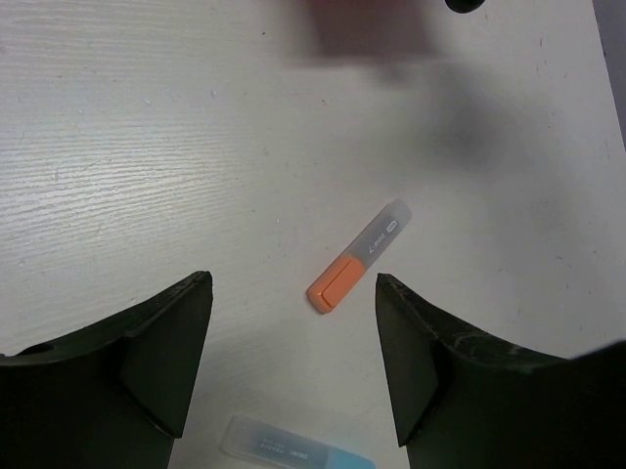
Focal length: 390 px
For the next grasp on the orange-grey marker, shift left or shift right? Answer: right
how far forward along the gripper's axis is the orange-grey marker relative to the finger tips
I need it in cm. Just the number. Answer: 8.4
